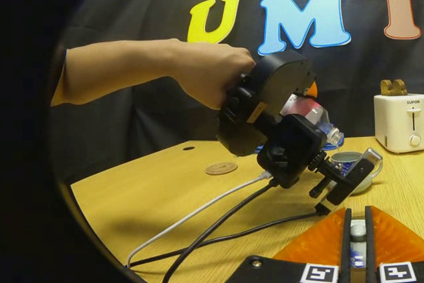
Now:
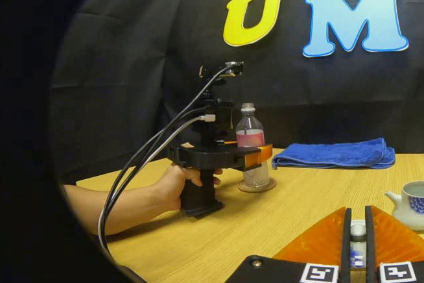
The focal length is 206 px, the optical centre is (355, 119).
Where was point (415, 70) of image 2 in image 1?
[359, 61]
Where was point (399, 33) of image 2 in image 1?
[343, 29]
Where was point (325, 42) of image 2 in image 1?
[277, 41]
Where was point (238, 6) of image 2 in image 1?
[200, 12]
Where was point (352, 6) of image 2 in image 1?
[301, 7]
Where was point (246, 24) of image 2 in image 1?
[207, 29]
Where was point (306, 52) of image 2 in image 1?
[261, 51]
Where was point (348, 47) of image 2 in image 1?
[297, 44]
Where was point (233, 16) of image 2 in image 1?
[195, 21]
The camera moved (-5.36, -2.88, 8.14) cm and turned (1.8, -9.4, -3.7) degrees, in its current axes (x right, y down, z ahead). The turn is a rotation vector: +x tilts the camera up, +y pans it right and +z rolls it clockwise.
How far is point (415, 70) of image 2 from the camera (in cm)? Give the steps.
Same point in image 1: (359, 61)
Lens distortion: too large to triangulate
Estimated depth ~ 63.6 cm
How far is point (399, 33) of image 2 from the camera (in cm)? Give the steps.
Same point in image 1: (343, 29)
Lens distortion: too large to triangulate
Estimated depth ~ 62.1 cm
